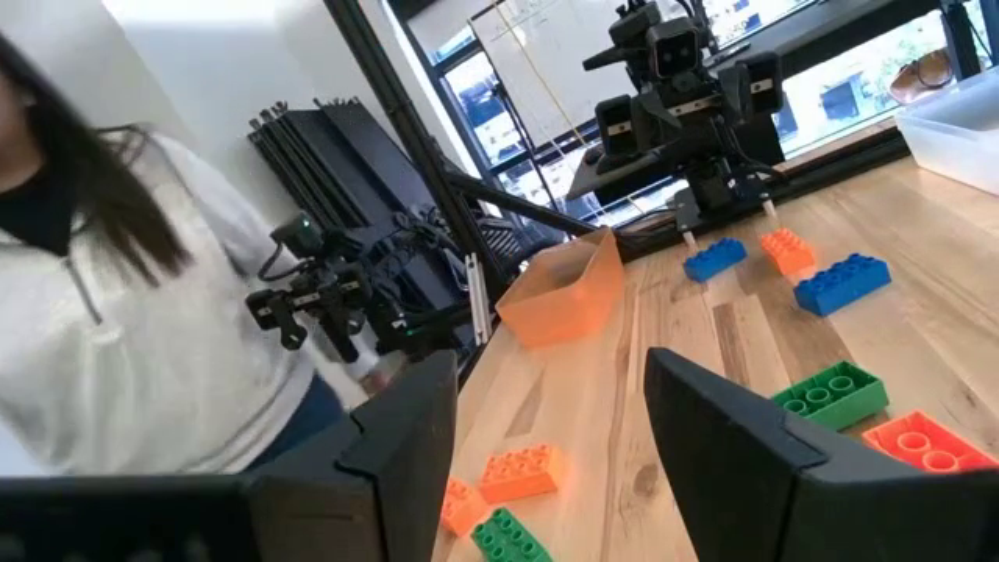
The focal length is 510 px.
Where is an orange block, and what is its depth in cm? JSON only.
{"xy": [525, 473], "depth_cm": 39.3}
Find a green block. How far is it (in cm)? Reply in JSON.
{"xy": [840, 397], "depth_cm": 31.0}
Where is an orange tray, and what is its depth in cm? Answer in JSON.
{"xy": [556, 305], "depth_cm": 59.6}
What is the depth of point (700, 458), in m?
0.081
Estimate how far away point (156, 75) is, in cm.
247.8
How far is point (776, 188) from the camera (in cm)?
67.2
